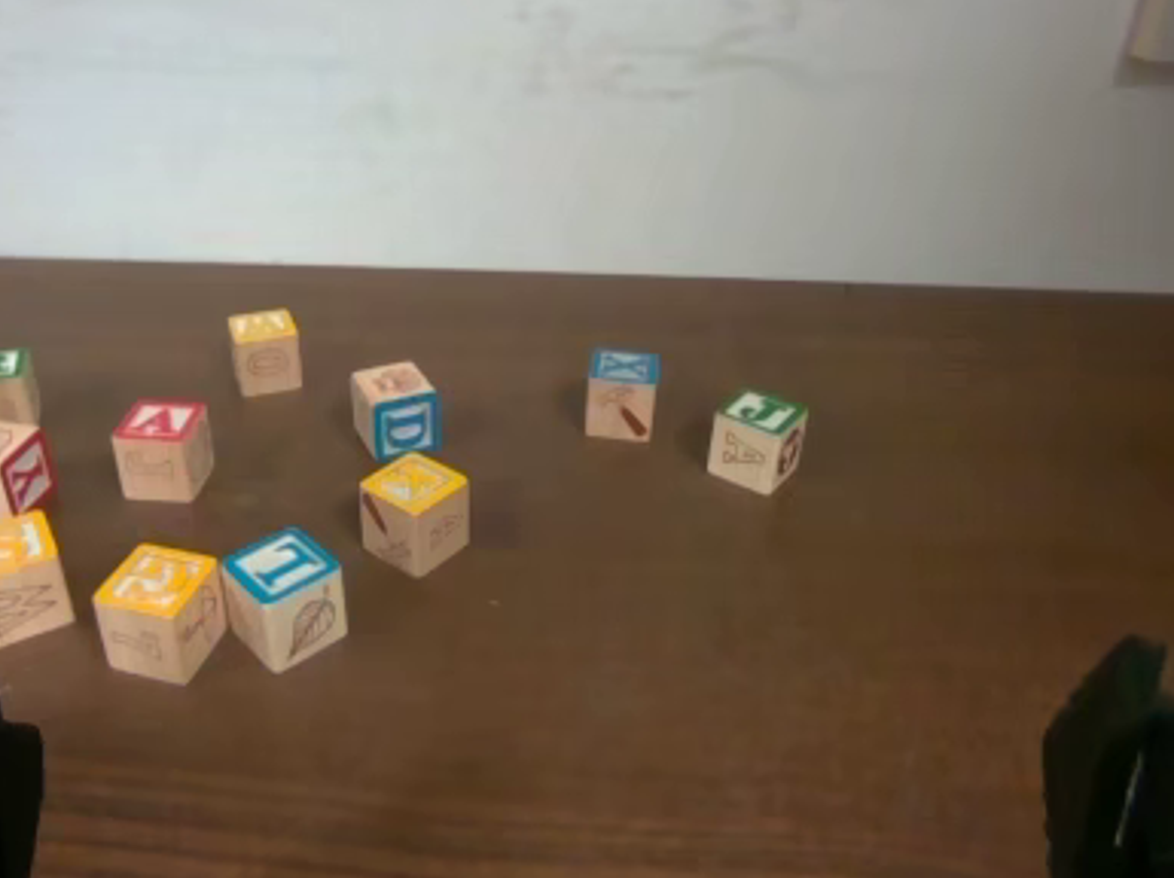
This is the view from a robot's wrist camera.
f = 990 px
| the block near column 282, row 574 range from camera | 13.0 inches. |
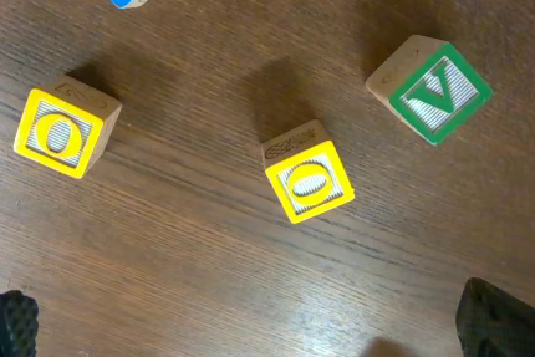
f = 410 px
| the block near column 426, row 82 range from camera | 6.0 inches. |
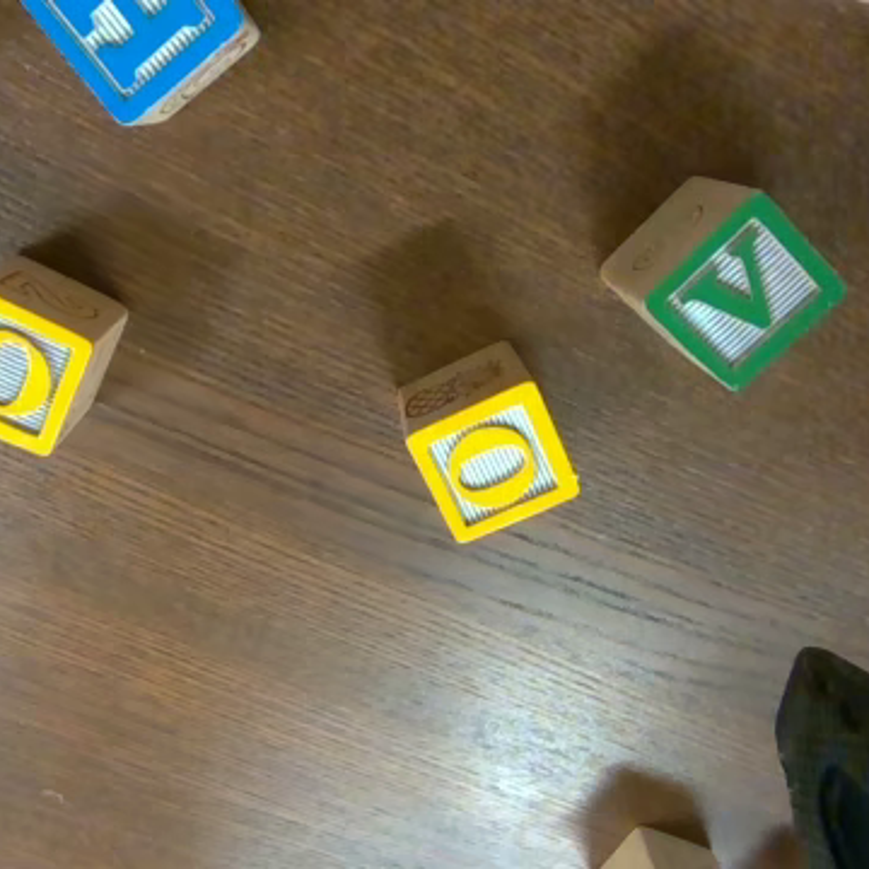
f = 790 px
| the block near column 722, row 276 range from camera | 6.1 inches. |
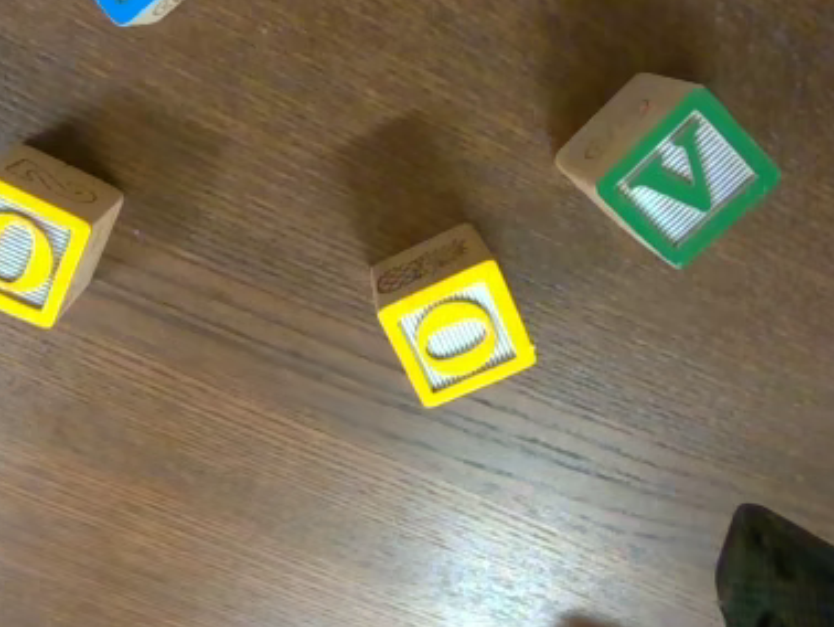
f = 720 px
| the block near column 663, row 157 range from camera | 6.0 inches. |
